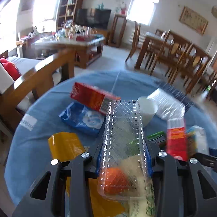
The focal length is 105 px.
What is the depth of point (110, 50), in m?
2.499
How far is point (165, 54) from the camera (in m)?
1.710
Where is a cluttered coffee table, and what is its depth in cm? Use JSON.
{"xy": [70, 41], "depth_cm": 131.1}
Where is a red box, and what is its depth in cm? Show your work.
Pixel: (92, 97)
Edges: (90, 108), (98, 88)
Apparent span = √((98 - 90)² + (108 - 88)²) = 22 px
True span ≈ 4.1 cm
Depth = focal length · true span / apparent span = 105 · 4.1 / 22 = 19.6 cm
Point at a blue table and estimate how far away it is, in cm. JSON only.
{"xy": [41, 124], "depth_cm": 14.7}
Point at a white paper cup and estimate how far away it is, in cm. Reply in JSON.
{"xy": [147, 109], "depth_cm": 18.3}
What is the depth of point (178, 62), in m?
1.582
